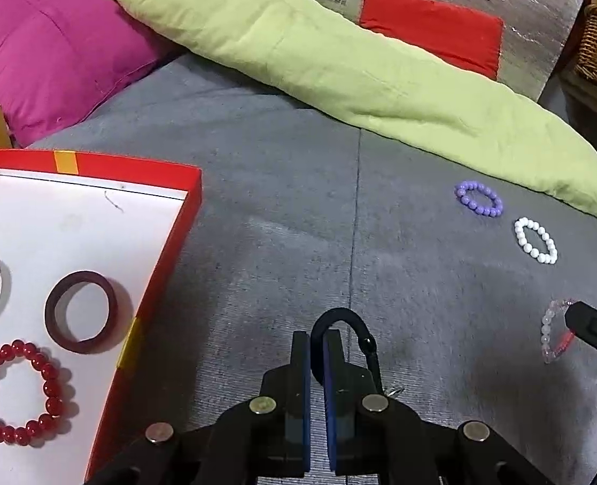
What's the depth to the spot at (494, 89) in centimetres? Answer: The camera is 41.8 centimetres from the spot at (494, 89).
depth from camera for the spot at (453, 244)
(Unit: centimetres) Answer: Looks like 26.3 centimetres.
The spot at (409, 323) or the spot at (290, 97), which one's closer? Answer: The spot at (409, 323) is the nearer one.
Estimate the real-world distance between the spot at (494, 89) and the spot at (166, 101). (Unit: centimetres) Answer: The distance is about 48.4 centimetres.
Checking: how far is the spot at (591, 251) from my camera right now in centimetres? Answer: Roughly 32.6 centimetres from the viewpoint.
What's the distance to the spot at (166, 101) from the camera position in centimetres? Answer: Maybe 35.0 centimetres.
